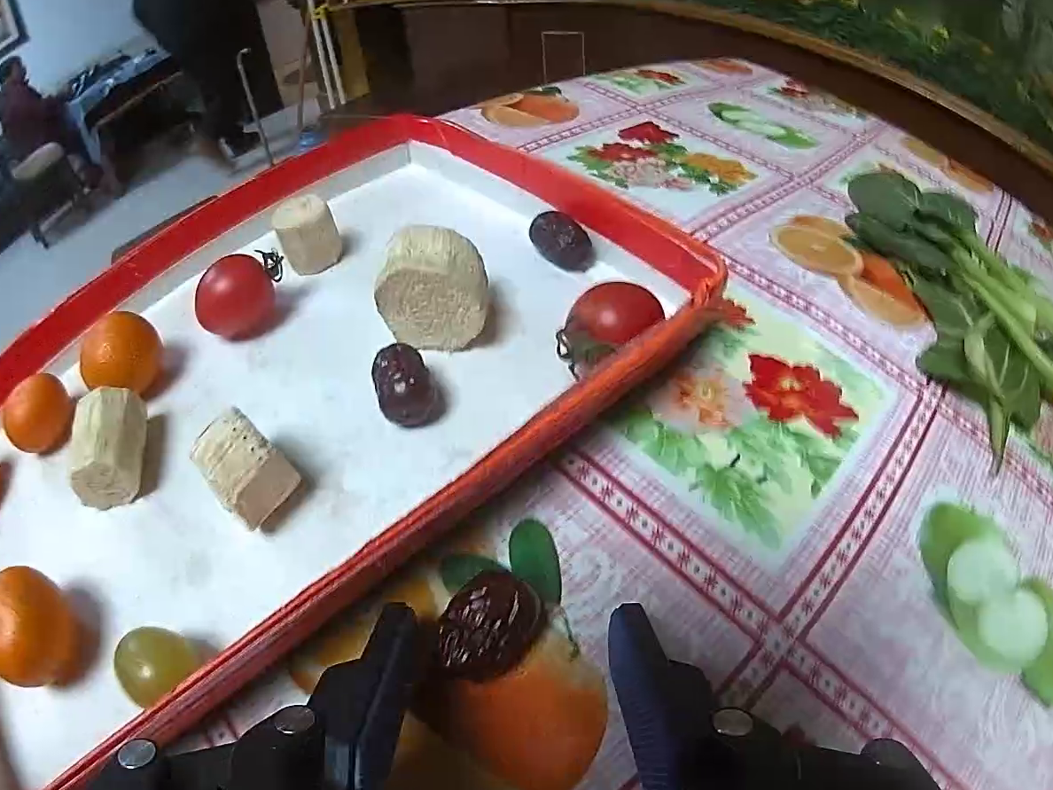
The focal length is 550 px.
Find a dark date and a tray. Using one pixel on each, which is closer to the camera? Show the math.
Dark date: pixel (489, 623), depth ≈ 11.7 cm
Tray: pixel (168, 559), depth ≈ 14.1 cm
Compare the depths: 11.7 < 14.1
Closer to the camera: dark date
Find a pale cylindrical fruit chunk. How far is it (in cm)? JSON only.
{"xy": [307, 231], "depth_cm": 19.0}
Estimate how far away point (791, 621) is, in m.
0.12
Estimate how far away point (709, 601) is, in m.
0.13
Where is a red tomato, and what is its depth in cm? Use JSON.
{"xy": [233, 292], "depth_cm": 17.2}
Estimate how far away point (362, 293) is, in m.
0.20
